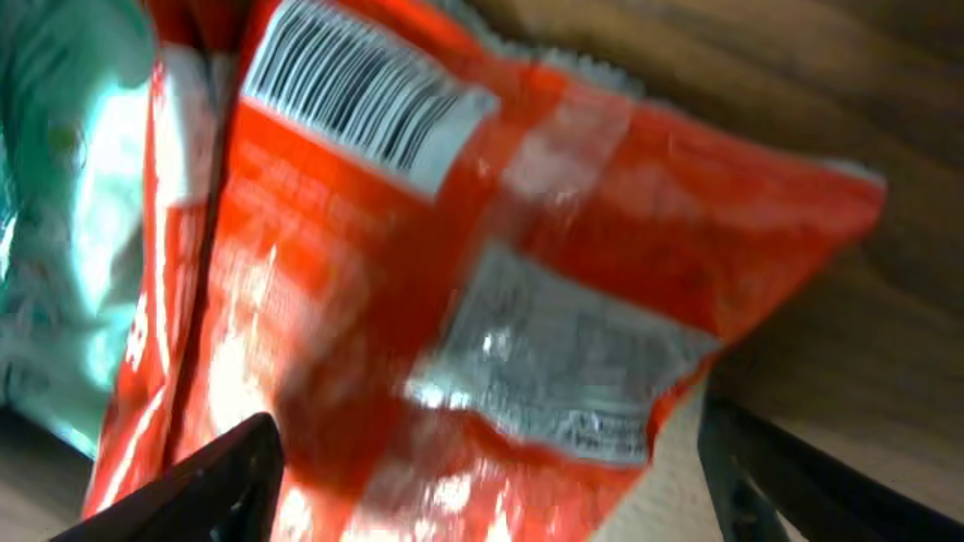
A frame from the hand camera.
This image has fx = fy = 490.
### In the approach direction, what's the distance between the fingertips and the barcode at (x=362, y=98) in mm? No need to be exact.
roughly 10 mm

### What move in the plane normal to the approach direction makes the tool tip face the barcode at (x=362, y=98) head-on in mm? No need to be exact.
18 mm to the left, 64 mm up

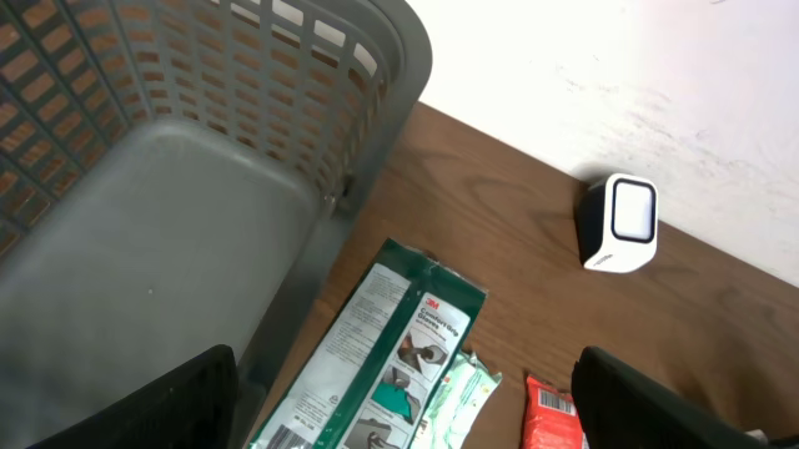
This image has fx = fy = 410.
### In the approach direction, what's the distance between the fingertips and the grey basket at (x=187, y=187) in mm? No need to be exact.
roughly 338 mm

